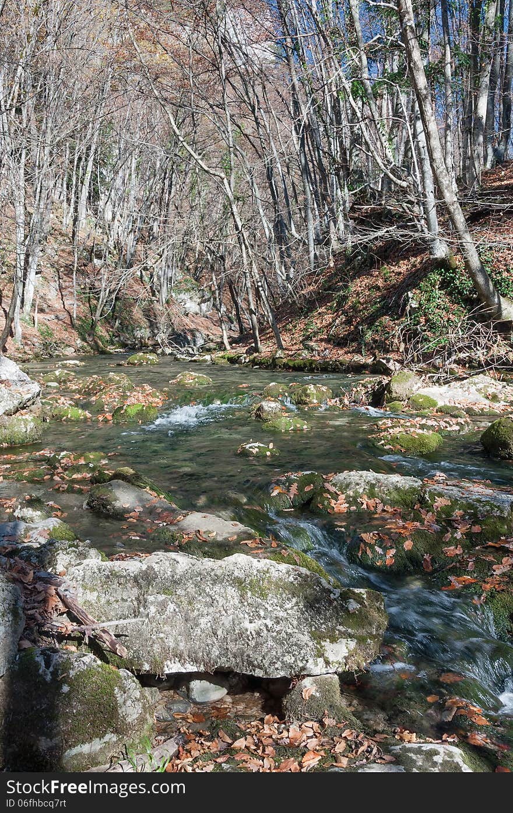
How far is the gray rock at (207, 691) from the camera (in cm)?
322.1
